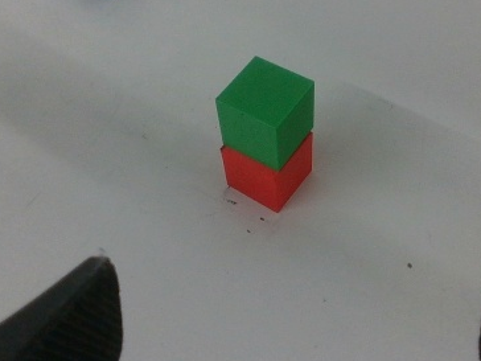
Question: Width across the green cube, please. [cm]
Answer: The real width of the green cube is roughly 6.8 cm.

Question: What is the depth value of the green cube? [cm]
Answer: Seen from the camera, the green cube lies at a depth of 40.2 cm.

